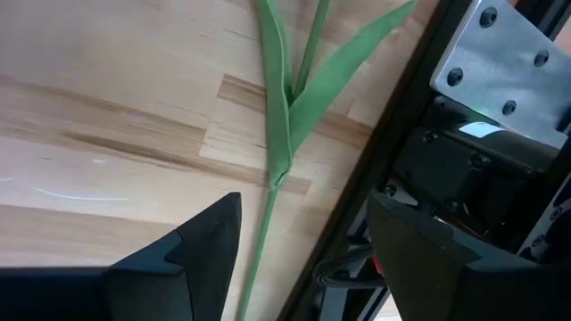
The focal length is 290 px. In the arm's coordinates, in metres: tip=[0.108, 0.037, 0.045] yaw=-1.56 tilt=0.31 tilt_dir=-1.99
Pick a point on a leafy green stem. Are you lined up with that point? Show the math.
Leafy green stem: at (278, 152)
Spot straight below the gripper: (277, 149)
Gap right in the picture: about 0.001 m
Gap up in the picture: about -0.002 m
Picture right, in the arm's axes = (cos(yaw), sin(yaw)) = (cos(-1.56), sin(-1.56)) = (0.011, -1.000)
Picture up, in the arm's axes = (-sin(yaw), cos(yaw)) = (1.000, 0.011)
Move = gap right * picture right + gap up * picture up = 0.001 * (0.011, -1.000) + (-0.002) * (1.000, 0.011) = (-0.002, -0.001) m
New position = tip + move = (0.108, 0.037) + (-0.002, -0.001) = (0.106, 0.036) m
Distance to move = sqrt((-0.002)^2 + (-0.001)^2) = 0.002 m
Lined up (within 0.02 m)? 0.002 < 0.02, so yes
